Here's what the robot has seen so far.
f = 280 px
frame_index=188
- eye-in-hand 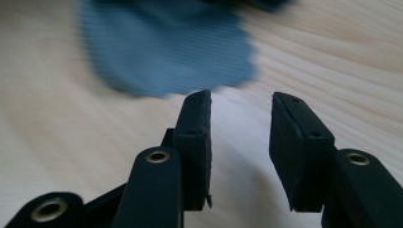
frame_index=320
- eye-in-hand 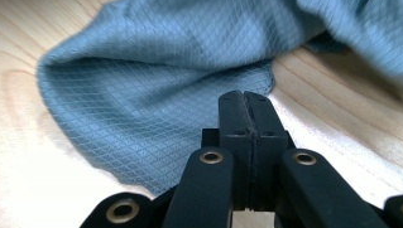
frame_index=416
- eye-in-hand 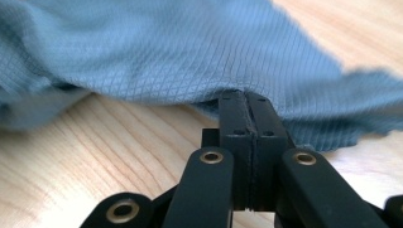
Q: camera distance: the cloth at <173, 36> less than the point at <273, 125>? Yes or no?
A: No
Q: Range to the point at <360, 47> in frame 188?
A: Around 15.4 centimeters
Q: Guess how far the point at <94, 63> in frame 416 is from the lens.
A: Around 12.1 centimeters
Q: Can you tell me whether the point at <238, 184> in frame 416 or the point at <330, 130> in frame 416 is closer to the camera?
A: The point at <238, 184> in frame 416
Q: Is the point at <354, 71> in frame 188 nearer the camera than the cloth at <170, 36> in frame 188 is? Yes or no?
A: Yes
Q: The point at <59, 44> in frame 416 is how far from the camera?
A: Around 12.2 centimeters
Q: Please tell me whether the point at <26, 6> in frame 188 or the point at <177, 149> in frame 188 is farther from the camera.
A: The point at <26, 6> in frame 188
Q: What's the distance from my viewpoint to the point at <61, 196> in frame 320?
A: Around 10.9 centimeters
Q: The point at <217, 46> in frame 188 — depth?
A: Around 16.3 centimeters
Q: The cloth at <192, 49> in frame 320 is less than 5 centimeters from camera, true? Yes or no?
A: No
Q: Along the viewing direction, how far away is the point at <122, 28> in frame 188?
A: Around 15.6 centimeters
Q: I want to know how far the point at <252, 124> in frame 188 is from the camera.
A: Around 13.4 centimeters
